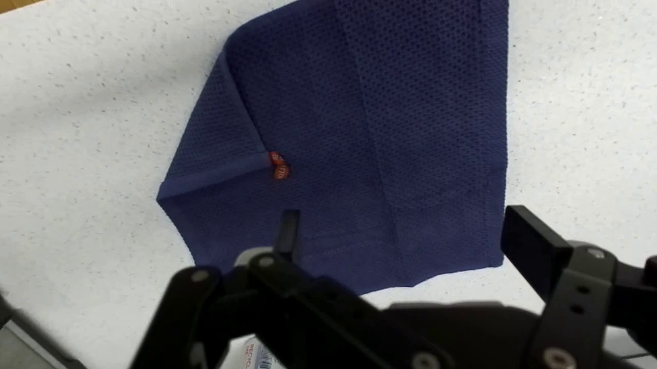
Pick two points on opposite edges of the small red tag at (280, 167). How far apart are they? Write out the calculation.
Actual size ≈ 2.9 cm
Edge pixels: (277, 151), (283, 179)
Size in pixels = √((283 − 277)² + (179 − 151)²) = 29 px
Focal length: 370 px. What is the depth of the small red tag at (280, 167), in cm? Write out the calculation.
Distance = focal length × actual size ÷ size in pixels = 370 × 2.9 ÷ 29 = 37.0 cm
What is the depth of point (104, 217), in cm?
39.7
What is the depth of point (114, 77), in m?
0.317
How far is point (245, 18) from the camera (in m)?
0.295
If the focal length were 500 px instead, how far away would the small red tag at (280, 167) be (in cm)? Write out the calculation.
Distance = focal length × actual size ÷ size in pixels = 500 × 2.9 ÷ 29 = 50.0 cm
